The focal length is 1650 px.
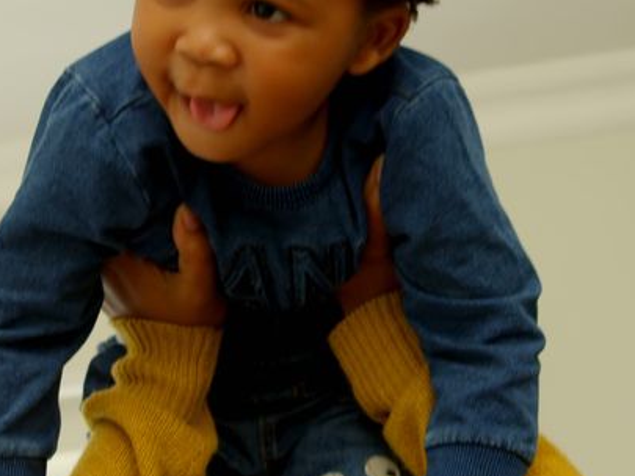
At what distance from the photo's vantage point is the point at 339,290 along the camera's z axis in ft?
3.88

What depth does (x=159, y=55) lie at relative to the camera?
1.04 m

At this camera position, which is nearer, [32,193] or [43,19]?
[32,193]

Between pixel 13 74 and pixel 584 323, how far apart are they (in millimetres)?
976

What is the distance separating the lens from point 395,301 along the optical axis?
1.19 metres

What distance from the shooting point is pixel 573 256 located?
103 inches

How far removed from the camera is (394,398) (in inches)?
45.7

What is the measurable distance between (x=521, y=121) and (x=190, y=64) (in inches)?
68.2

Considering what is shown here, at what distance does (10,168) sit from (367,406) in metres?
1.74

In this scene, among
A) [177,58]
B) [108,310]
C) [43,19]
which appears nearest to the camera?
[177,58]

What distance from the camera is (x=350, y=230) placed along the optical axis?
114cm

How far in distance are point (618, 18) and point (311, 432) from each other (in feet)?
5.02

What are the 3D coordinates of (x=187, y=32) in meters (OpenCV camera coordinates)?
(-0.08, -0.13, 1.02)

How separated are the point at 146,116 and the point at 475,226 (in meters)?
0.23

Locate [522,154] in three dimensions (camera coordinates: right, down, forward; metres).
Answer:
(0.34, -0.14, 2.71)

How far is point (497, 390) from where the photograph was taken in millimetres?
1083

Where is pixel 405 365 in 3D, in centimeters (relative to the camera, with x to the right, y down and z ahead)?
(6, 9, 116)

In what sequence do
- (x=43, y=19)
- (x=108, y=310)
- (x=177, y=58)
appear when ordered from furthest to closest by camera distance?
(x=43, y=19)
(x=108, y=310)
(x=177, y=58)

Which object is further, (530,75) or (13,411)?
(530,75)

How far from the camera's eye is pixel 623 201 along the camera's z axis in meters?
2.65

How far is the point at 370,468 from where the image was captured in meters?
1.18

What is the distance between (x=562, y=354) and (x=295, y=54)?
160cm

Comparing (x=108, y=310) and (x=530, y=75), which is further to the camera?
(x=530, y=75)
